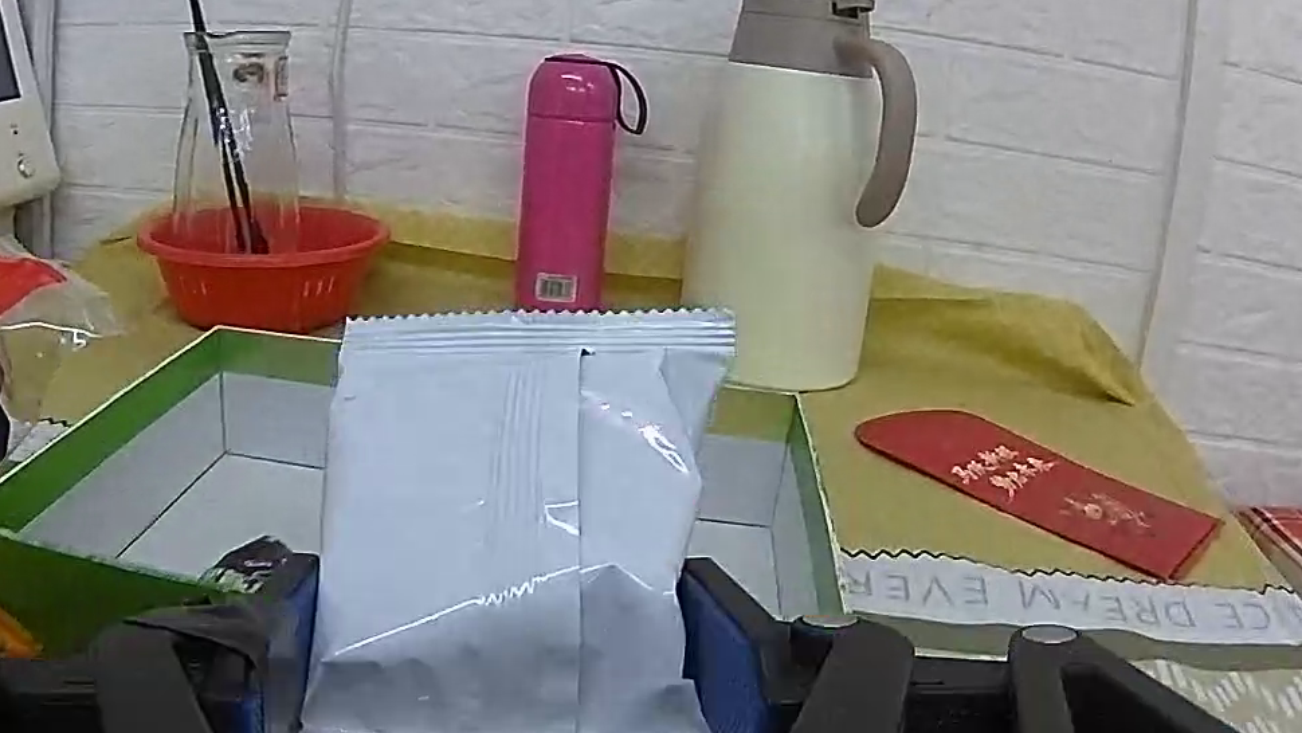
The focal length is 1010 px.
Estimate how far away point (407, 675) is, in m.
0.128
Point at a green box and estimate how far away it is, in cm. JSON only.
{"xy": [207, 458], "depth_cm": 47.3}
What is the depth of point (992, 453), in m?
0.533
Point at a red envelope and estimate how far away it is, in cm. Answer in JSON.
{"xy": [968, 451], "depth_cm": 53.6}
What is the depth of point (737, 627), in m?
0.111
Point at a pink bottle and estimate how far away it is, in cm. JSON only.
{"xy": [572, 106], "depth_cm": 67.4}
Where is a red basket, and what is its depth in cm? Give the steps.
Location: (304, 287)
Edge pixels: (162, 278), (371, 261)
Span in pixels = √((371 − 162)² + (278 − 261)²) = 210 px
True span ≈ 14.7 cm
Depth = focal length × true span ÷ span in pixels = 1010 × 14.7 ÷ 210 = 70.7 cm
